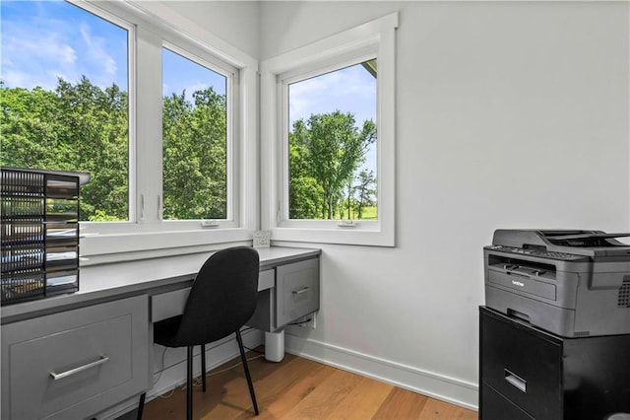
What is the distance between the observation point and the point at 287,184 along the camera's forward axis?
2.56 metres

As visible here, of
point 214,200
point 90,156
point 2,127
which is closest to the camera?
point 2,127

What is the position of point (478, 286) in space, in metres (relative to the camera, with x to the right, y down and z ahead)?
(0.86, 0.40, 1.67)

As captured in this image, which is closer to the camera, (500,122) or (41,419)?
(41,419)

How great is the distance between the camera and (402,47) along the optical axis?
1.90 metres

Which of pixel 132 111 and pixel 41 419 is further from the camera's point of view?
pixel 132 111

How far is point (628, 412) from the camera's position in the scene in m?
1.04

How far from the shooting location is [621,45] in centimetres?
135

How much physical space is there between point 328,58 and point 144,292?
1905 mm

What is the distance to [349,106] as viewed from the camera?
7.38 feet

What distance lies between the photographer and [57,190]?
3.39 ft

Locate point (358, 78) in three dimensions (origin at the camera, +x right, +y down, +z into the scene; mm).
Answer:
(305, -915, 2209)

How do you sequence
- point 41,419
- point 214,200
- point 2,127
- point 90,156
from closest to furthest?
point 41,419
point 2,127
point 90,156
point 214,200

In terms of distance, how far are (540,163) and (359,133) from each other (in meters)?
1.08

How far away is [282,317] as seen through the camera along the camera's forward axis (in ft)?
6.40

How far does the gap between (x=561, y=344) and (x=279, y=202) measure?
6.32 ft

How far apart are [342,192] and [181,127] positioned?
117 cm

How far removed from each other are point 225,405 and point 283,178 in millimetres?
1569

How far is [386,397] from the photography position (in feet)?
5.93

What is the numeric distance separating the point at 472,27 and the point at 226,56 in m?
1.59

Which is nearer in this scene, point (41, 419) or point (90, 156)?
point (41, 419)

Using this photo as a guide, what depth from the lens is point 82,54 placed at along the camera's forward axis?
161 centimetres

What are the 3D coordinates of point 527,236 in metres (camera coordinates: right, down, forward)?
(0.81, 0.10, 1.21)
